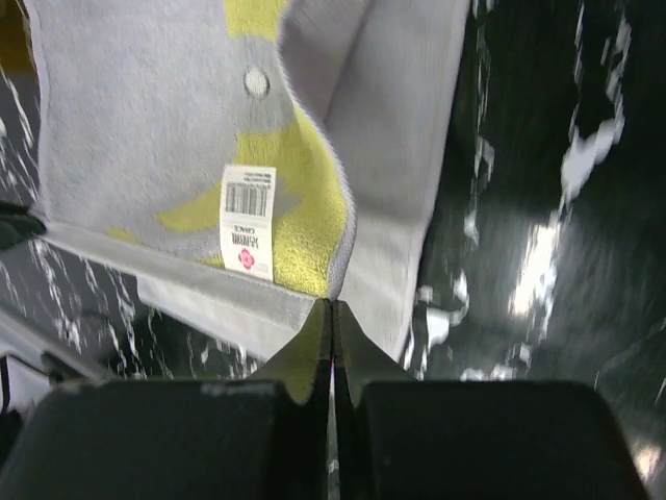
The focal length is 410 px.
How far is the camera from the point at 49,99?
23.3cm

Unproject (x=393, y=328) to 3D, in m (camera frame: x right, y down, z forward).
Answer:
(0.033, 0.043, 0.238)

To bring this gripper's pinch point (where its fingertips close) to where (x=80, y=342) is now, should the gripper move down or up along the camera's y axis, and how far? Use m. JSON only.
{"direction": "down", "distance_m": 0.090}

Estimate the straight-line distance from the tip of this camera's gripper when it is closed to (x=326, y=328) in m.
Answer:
0.04

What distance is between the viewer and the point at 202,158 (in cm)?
20.6

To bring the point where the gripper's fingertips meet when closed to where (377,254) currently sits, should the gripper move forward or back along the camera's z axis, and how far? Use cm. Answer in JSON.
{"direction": "forward", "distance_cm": 5.5}

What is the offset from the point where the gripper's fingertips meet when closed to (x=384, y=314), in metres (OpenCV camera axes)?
(0.029, 0.015, 0.086)

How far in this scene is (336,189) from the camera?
0.16 m

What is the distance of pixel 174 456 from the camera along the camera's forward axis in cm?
3.0

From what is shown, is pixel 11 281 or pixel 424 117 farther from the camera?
pixel 11 281

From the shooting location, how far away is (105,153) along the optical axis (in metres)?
0.23

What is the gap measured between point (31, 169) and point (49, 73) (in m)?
0.20

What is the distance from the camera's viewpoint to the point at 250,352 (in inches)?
12.85

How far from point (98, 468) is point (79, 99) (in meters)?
0.26

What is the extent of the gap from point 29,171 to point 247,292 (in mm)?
336

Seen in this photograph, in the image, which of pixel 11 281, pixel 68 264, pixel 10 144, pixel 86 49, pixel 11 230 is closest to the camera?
pixel 86 49

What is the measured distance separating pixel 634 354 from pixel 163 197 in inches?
9.51

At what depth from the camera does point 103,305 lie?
42.8 centimetres

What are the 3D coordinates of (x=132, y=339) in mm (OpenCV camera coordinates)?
(-215, 89, 426)

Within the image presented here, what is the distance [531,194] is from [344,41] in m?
0.10

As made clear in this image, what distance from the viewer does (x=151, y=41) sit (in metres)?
0.20

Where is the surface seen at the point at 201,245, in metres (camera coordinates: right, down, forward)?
(-0.070, -0.005, 0.209)

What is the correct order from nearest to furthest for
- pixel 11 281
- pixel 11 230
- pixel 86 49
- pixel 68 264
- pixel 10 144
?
pixel 86 49 < pixel 11 230 < pixel 10 144 < pixel 68 264 < pixel 11 281

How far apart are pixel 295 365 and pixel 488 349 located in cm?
15.9

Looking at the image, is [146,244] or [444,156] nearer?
[444,156]

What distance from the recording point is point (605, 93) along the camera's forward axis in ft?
0.48

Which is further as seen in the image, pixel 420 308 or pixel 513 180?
pixel 420 308
